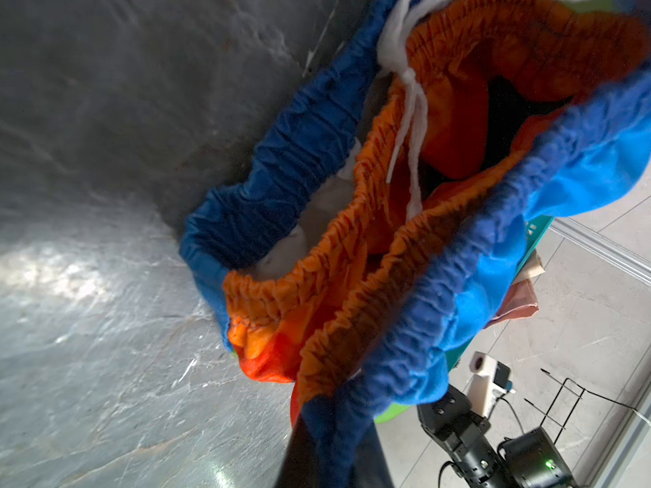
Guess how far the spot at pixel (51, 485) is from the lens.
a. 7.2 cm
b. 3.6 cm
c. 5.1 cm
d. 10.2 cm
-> d
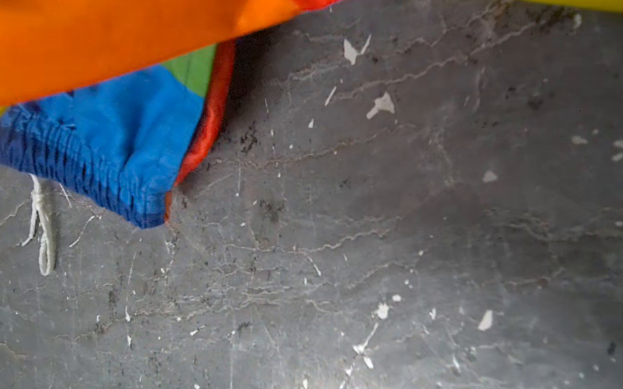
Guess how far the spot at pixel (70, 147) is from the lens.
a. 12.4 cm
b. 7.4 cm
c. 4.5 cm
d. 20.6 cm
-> d
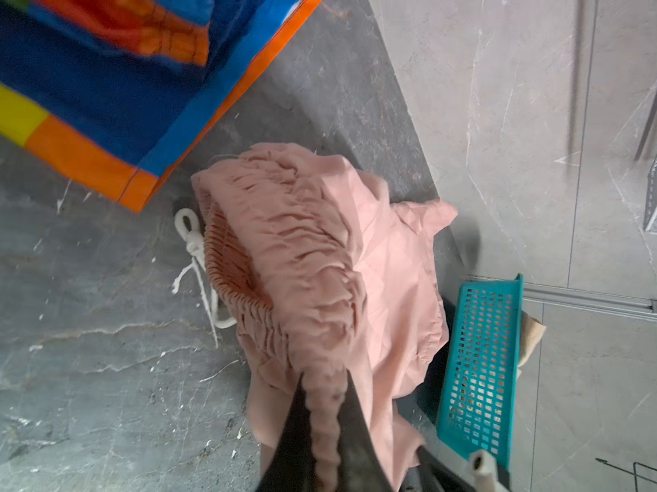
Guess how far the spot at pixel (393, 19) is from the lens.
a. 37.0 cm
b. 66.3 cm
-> a
